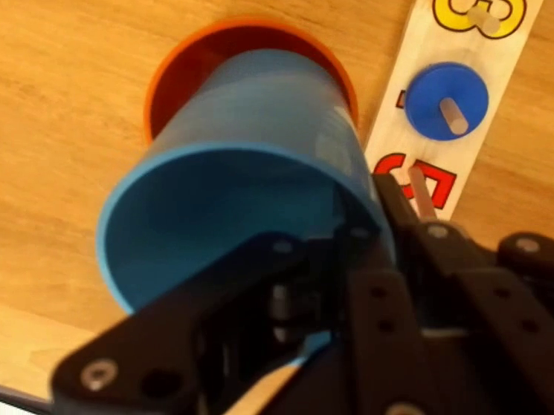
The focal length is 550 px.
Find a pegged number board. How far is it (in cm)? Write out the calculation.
Position in the image: (462, 50)
Opposite edges: (413, 5), (522, 51)
Size in pixels = √((522 − 413)² + (51 − 5)²) = 118 px
Actual size ≈ 5.6 cm
Depth = focal length × actual size ÷ size in pixels = 550 × 5.6 ÷ 118 = 26.1 cm
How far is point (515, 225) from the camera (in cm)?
29.6
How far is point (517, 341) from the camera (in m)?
0.085
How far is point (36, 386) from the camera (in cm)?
37.9
